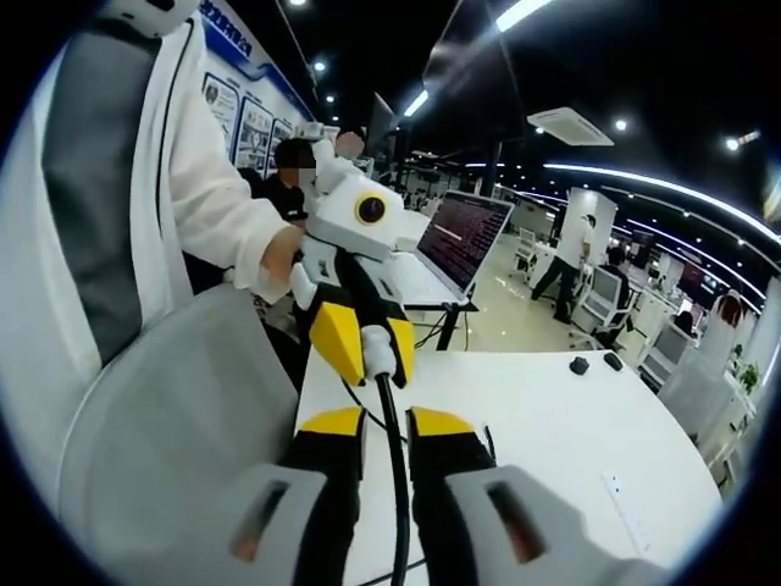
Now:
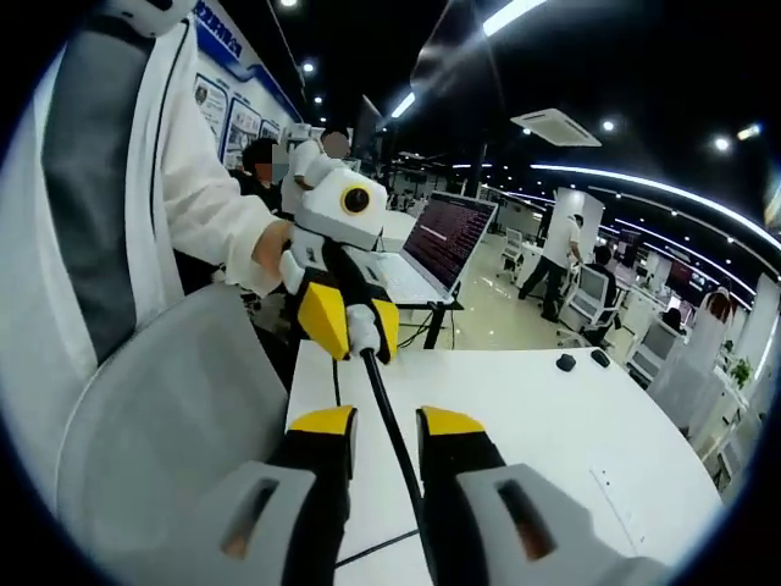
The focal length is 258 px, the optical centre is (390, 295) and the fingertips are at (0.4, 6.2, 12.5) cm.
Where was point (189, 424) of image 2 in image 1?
[197, 425]
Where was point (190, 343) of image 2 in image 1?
[199, 344]
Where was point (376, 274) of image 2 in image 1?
[390, 287]
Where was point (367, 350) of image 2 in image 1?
[382, 374]
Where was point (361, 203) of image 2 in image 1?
[376, 213]
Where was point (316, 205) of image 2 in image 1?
[329, 214]
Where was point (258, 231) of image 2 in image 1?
[267, 237]
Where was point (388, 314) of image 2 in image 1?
[404, 334]
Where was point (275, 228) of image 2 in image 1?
[285, 236]
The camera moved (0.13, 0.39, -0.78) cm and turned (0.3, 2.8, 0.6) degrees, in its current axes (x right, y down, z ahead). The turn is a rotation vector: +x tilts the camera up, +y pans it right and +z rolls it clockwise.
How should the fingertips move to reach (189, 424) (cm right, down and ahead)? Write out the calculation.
Match in image 1: (197, 425)
Lens distortion: too large to triangulate
Depth ≈ 19.4 cm
Right of the camera ≈ -22.4 cm
Down from the camera ≈ 14.4 cm
From the fingertips = (right, down, depth) - fingertips = (-22.4, 14.4, 19.4) - (0.4, 6.2, 12.5) = (-22.8, 8.2, 6.9) cm
Is that point where the fingertips would close? no
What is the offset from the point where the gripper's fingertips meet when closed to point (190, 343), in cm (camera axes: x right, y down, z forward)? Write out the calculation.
Match in image 1: (199, 344)
Lens distortion: too large to triangulate
Depth ≈ 23.2 cm
Right of the camera ≈ -23.5 cm
Down from the camera ≈ 5.7 cm
From the fingertips = (right, down, depth) - fingertips = (-23.5, 5.7, 23.2) - (0.4, 6.2, 12.5) = (-23.9, -0.5, 10.7) cm
Is that point where the fingertips would close? no
